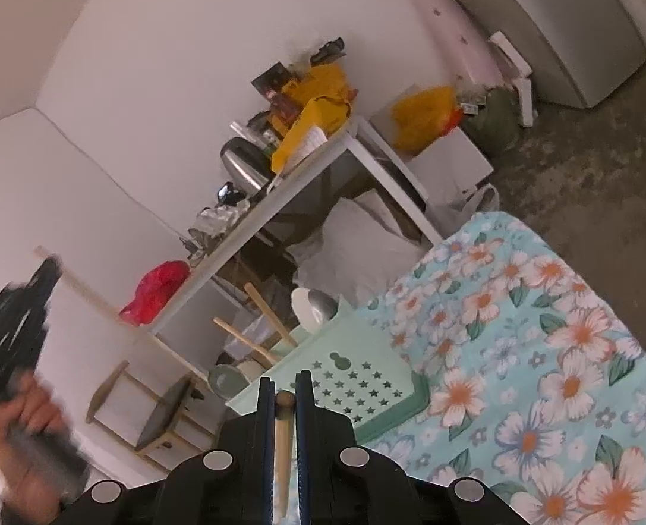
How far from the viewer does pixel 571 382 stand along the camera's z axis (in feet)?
0.792

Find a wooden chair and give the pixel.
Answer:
(155, 419)

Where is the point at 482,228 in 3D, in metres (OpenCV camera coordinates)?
(0.246, -0.057, 0.523)

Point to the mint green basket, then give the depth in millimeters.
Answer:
(358,383), 351 millimeters

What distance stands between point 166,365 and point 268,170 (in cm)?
136.2

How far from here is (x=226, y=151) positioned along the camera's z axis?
1.119 m

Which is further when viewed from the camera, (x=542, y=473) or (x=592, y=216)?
(x=592, y=216)

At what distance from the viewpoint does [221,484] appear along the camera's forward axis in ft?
0.224

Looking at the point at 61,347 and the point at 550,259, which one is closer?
the point at 550,259

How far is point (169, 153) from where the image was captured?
2.283m

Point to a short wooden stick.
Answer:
(281,443)

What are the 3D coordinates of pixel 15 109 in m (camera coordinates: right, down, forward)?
(-2.342, -1.295, 1.908)

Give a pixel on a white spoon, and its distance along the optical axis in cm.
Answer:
[310, 306], 36.2 cm

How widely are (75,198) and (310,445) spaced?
263.0 centimetres

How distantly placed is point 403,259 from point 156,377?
142.4 centimetres

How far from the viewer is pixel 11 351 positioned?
9.28 inches

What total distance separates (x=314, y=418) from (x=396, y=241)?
150.4 centimetres

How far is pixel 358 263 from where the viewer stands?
157.0 cm

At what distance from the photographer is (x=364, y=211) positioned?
1.558m

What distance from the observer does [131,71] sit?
200.0cm

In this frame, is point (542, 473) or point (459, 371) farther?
point (459, 371)
